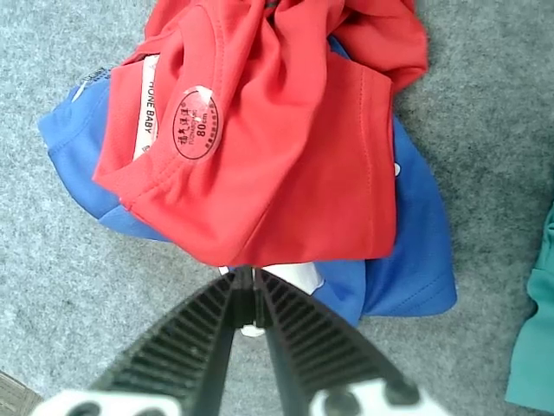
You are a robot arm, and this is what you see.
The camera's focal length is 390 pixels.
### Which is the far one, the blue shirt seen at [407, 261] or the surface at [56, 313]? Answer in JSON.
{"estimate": "surface at [56, 313]"}

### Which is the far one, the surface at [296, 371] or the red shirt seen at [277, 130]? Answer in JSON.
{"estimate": "red shirt seen at [277, 130]"}

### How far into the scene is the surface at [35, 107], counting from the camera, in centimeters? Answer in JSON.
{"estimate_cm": 31.5}

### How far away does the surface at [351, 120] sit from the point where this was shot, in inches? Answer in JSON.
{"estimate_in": 8.3}

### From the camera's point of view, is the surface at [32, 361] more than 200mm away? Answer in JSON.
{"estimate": true}

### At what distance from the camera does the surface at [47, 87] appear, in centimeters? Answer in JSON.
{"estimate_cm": 31.3}

